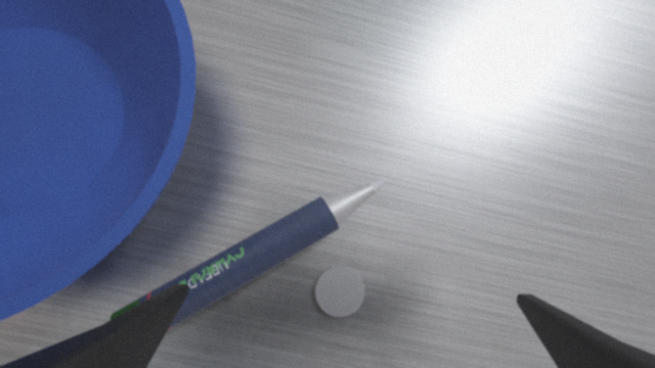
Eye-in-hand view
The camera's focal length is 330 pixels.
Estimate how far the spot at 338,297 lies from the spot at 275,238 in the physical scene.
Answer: 0.04 m
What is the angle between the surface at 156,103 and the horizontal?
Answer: 38°
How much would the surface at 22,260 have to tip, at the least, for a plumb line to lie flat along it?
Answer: 51°
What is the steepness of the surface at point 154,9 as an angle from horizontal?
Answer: 52°
